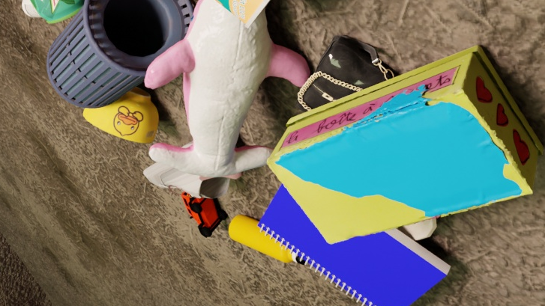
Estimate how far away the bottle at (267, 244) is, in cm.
105.8
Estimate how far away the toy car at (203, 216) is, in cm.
114.8
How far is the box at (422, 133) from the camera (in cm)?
64.3
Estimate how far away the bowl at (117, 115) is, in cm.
107.1
